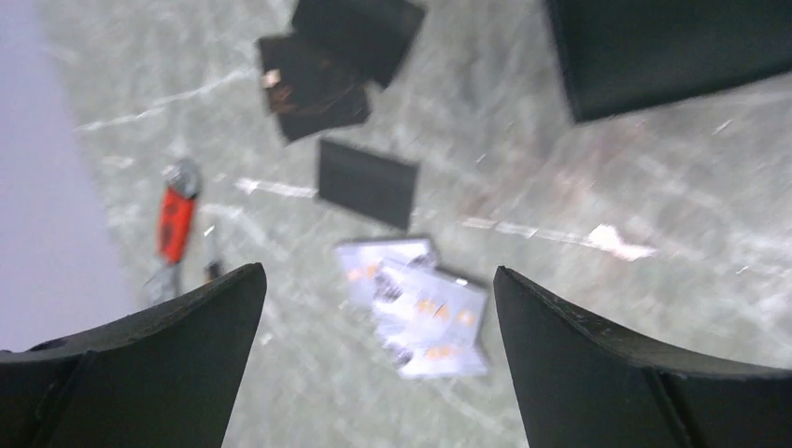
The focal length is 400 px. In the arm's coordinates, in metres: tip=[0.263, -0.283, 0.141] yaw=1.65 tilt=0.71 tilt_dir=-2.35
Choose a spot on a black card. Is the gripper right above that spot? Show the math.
Black card: pixel (367, 182)
Where the gripper would land: (487, 189)
Offset right in the image ≈ -0.090 m
Offset up in the image ≈ -0.009 m
Image right, in the arm's axes = (cos(yaw), sin(yaw)) = (cos(1.65), sin(1.65)) = (-0.079, 0.997)
Image up, in the arm's axes = (-sin(yaw), cos(yaw)) = (-0.997, -0.079)
Move = offset right × image right + offset up × image up = -0.090 × (-0.079, 0.997) + (-0.009) × (-0.997, -0.079) = (0.016, -0.089) m
Target = tip + move = (0.263, -0.283) + (0.016, -0.089) = (0.279, -0.372) m
Distance to move = √(0.016² + (-0.089)²) = 0.090 m
Lined up (within 0.02 m)? 0.090 ≥ 0.02, so no
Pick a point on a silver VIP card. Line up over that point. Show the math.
Silver VIP card: pixel (361, 256)
Where the gripper would land: (487, 189)
Offset right in the image ≈ -0.094 m
Offset up in the image ≈ -0.069 m
Image right, in the arm's axes = (cos(yaw), sin(yaw)) = (cos(1.65), sin(1.65)) = (-0.079, 0.997)
Image up, in the arm's axes = (-sin(yaw), cos(yaw)) = (-0.997, -0.079)
Move = offset right × image right + offset up × image up = -0.094 × (-0.079, 0.997) + (-0.069) × (-0.997, -0.079) = (0.076, -0.088) m
Target = tip + move = (0.263, -0.283) + (0.076, -0.088) = (0.339, -0.371) m
Distance to move = √(0.076² + (-0.088)²) = 0.116 m
Lined up before the move (within 0.02 m)? 0.116 ≥ 0.02, so no
